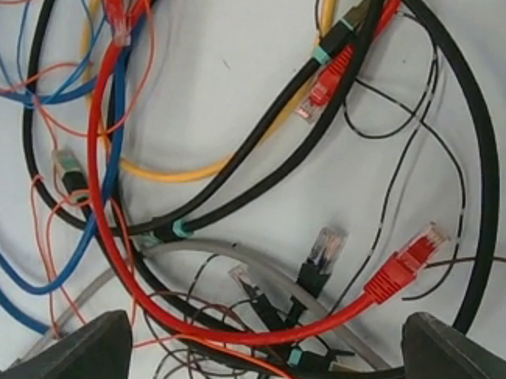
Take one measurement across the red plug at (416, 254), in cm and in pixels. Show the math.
True size ≈ 4.1 cm
Edges: (373, 298), (440, 231)
Size in the image = √((440 − 373)² + (298 − 231)²) = 95 px
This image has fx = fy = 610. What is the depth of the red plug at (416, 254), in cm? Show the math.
Distance from the camera = focal length × true size / size in the image = 610 × 4.1 / 95 = 26.3 cm
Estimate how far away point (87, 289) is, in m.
0.407
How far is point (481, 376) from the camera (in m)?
0.099
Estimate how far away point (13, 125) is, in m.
0.452
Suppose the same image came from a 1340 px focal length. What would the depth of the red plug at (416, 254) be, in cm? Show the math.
Distance from the camera = focal length × true size / size in the image = 1340 × 4.1 / 95 = 57.8 cm
